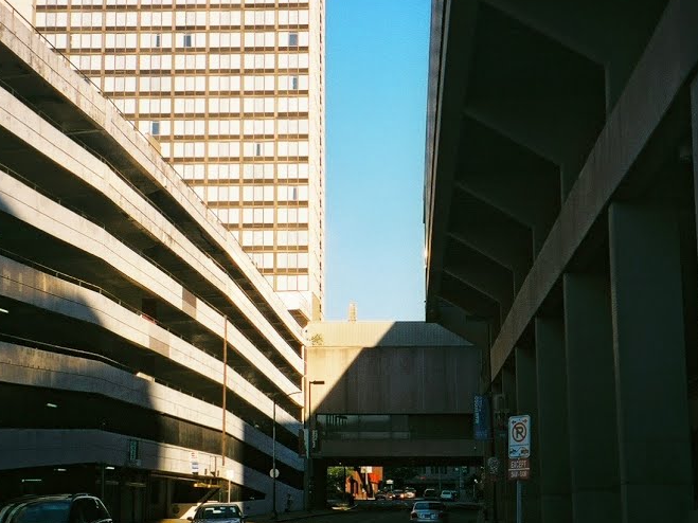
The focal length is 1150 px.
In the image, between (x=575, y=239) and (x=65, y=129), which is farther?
(x=65, y=129)

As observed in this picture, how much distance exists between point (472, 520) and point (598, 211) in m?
47.0

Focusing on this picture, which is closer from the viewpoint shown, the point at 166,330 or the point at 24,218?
the point at 24,218

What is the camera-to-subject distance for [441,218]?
166ft

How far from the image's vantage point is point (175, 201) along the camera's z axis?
2429 inches

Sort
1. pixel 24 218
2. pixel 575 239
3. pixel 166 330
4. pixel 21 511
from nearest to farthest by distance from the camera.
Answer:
pixel 21 511, pixel 575 239, pixel 24 218, pixel 166 330

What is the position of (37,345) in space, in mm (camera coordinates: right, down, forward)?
(-12290, 3321, 44733)

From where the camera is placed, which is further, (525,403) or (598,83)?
(525,403)

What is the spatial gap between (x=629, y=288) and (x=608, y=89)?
16.7 feet

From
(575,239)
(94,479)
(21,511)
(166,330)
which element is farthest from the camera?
(166,330)

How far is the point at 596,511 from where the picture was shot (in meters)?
34.1

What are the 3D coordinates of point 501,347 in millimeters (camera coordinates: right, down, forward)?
(8204, 4654, 61905)

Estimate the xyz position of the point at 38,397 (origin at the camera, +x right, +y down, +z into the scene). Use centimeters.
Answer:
(-1192, 523, 4348)

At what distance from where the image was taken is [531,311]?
4491 cm

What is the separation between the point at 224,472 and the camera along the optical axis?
212ft

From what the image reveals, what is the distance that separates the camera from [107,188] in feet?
161

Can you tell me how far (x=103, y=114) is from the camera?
163 ft

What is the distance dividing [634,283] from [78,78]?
2834 cm

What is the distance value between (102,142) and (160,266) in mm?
13521

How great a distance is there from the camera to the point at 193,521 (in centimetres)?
3650

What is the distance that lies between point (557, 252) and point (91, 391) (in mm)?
21107

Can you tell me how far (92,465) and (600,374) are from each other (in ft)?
78.1

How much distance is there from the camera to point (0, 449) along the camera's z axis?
39.4 meters
